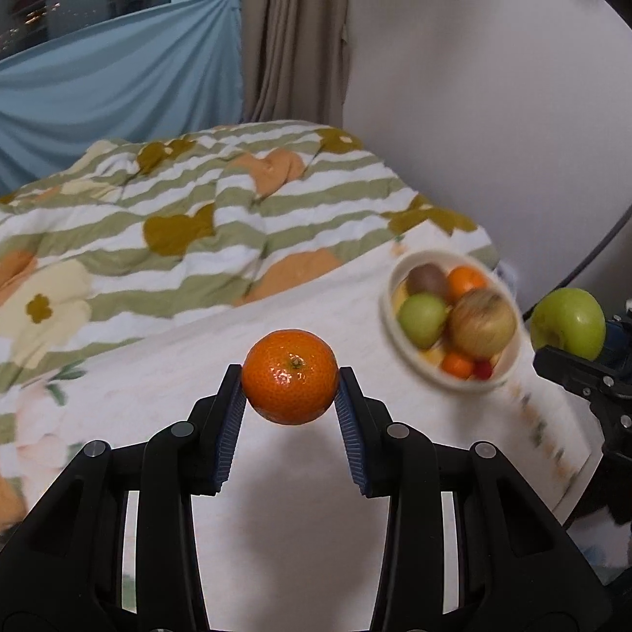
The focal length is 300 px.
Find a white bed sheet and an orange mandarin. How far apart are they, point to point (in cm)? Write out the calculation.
White bed sheet: pixel (293, 485), depth ≈ 22.7 cm
Orange mandarin: pixel (290, 376), depth ≈ 9.6 cm
Offset in the image plane ≈ 14.0 cm
Depth offset = 22.7 - 9.6 = 13.1 cm
Total distance = √(offset in the image plane² + depth offset²) = √(14.0² + 13.1²) = 19.2 cm
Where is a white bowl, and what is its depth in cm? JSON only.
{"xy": [508, 359], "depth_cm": 28.6}
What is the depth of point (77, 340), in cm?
48.3
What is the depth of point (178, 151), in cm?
88.9
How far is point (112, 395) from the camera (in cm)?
26.1
